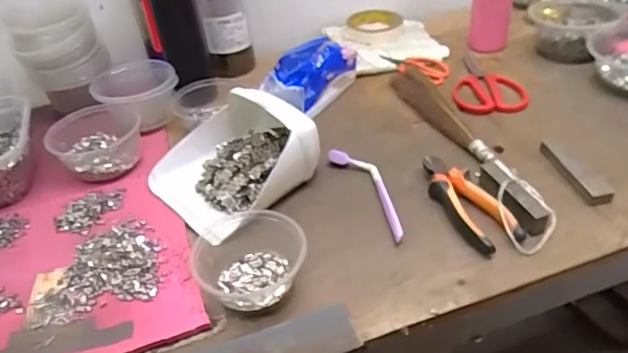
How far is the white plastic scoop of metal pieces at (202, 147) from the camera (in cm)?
61.0
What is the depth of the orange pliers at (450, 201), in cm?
56.2
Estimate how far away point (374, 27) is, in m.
0.889
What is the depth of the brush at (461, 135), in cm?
65.2
